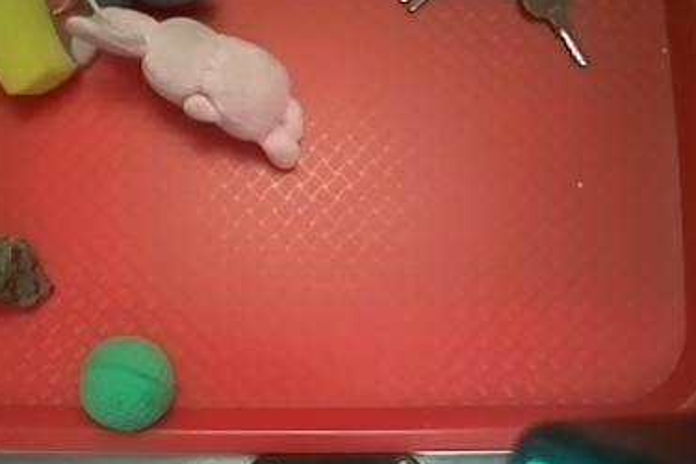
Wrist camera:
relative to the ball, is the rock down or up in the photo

Up.

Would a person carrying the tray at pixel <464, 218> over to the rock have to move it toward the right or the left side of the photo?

Left.

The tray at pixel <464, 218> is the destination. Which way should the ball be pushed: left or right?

Right.

